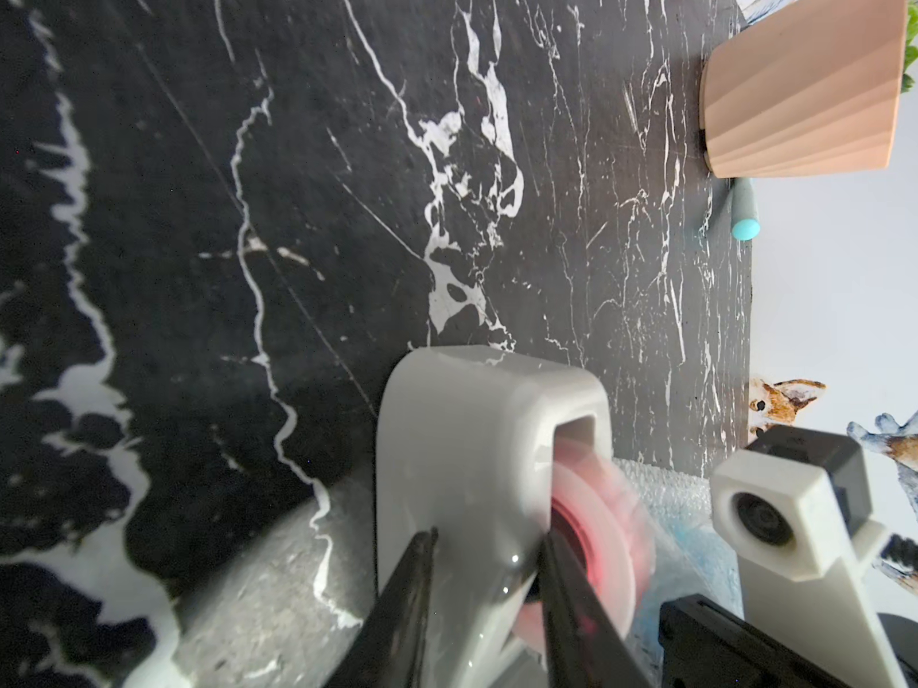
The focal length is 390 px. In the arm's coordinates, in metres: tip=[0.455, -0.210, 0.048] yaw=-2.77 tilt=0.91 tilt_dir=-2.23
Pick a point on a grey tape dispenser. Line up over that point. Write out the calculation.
Grey tape dispenser: pixel (474, 429)
Spot straight below the gripper: (488, 553)
Offset right in the picture: about -0.005 m
Offset up in the picture: about 0.030 m
Picture right, in the arm's axes = (cos(yaw), sin(yaw)) = (cos(-2.77), sin(-2.77)) = (-0.932, -0.363)
Picture up, in the arm's axes = (-sin(yaw), cos(yaw)) = (0.363, -0.932)
Move = offset right * picture right + offset up * picture up = -0.005 * (-0.932, -0.363) + 0.030 * (0.363, -0.932) = (0.016, -0.026) m
Goal = tip + move = (0.455, -0.210) + (0.016, -0.026) = (0.471, -0.236) m
Distance to move = sqrt(0.016^2 + (-0.026)^2) = 0.031 m
Already lined up (within 0.02 m)? 0.031 >= 0.02, so no
